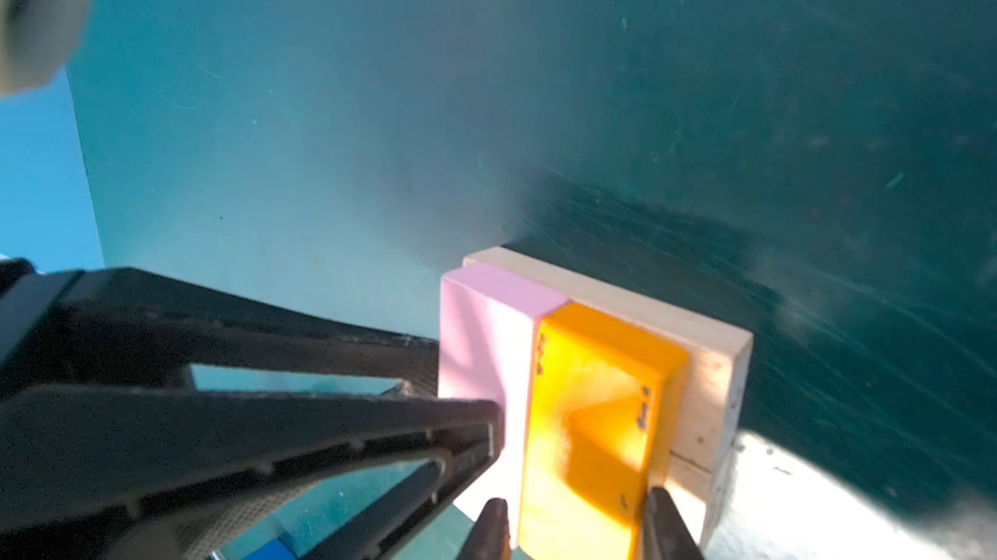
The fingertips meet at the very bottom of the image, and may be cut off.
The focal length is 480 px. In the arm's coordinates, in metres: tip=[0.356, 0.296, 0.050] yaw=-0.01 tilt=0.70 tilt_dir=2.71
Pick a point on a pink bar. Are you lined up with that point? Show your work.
Pink bar: at (495, 307)
Going straight down, the gripper lands at: (571, 506)
Gap right in the picture ≈ -0.020 m
Gap up in the picture ≈ 0.037 m
Picture right, in the arm's axes = (cos(yaw), sin(yaw)) = (cos(-0.01), sin(-0.01)) = (1.000, -0.010)
Picture up, in the arm's axes = (-sin(yaw), cos(yaw)) = (0.010, 1.000)
Move = gap right × picture right + gap up × picture up = -0.020 × (1.000, -0.010) + 0.037 × (0.010, 1.000) = (-0.020, 0.037) m
Target = tip + move = (0.356, 0.296) + (-0.020, 0.037) = (0.336, 0.333) m
Distance to move = √((-0.020)² + 0.037²) = 0.042 m
Lined up (within 0.02 m)? 0.042 ≥ 0.02, so no
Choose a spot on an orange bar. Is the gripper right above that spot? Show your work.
Orange bar: at (608, 384)
Going straight down, the gripper lands at: (571, 506)
Gap right in the picture ≈ 0.008 m
Gap up in the picture ≈ 0.028 m
Picture right, in the arm's axes = (cos(yaw), sin(yaw)) = (cos(-0.01), sin(-0.01)) = (1.000, -0.010)
Picture up, in the arm's axes = (-sin(yaw), cos(yaw)) = (0.010, 1.000)
Move = gap right × picture right + gap up × picture up = 0.008 × (1.000, -0.010) + 0.028 × (0.010, 1.000) = (0.008, 0.028) m
Target = tip + move = (0.356, 0.296) + (0.008, 0.028) = (0.364, 0.324) m
Distance to move = √(0.008² + 0.028²) = 0.029 m
Lined up (within 0.02 m)? 0.029 ≥ 0.02, so no
